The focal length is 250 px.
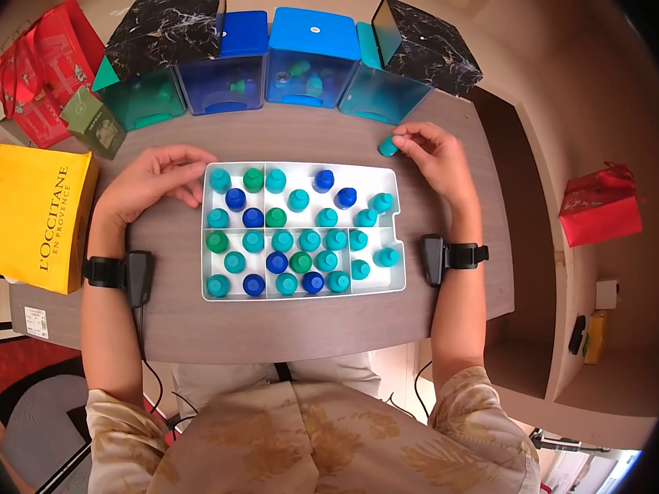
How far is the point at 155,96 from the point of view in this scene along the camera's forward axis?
27.9 cm

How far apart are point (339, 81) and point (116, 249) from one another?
405 mm

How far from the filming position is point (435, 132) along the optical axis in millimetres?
307

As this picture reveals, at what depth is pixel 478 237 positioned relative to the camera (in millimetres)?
313

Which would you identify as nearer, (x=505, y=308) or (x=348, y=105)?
(x=348, y=105)

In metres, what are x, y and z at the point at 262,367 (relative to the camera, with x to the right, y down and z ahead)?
(-0.127, 0.237, 0.443)

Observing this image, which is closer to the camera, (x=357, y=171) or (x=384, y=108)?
(x=357, y=171)

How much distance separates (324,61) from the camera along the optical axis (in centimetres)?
34.4

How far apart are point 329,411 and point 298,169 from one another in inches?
13.90

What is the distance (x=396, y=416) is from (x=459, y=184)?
0.319 meters

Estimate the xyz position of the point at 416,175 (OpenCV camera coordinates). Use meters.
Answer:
(0.146, -0.118, 0.394)

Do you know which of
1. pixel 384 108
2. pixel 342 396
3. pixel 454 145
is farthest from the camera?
pixel 384 108

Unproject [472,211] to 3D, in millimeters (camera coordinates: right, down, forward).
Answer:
(198, -48, 307)

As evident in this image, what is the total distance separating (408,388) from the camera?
1083mm

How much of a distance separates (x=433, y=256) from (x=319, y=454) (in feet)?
1.028

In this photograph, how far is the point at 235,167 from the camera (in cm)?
31.1

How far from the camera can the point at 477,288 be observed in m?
0.319

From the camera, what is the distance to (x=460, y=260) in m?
0.323

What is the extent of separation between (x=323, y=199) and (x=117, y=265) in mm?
280

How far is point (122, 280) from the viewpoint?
22.2cm

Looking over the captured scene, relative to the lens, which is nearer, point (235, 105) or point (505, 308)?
point (235, 105)

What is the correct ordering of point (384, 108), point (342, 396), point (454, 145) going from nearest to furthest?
point (454, 145), point (342, 396), point (384, 108)

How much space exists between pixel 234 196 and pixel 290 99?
0.197m
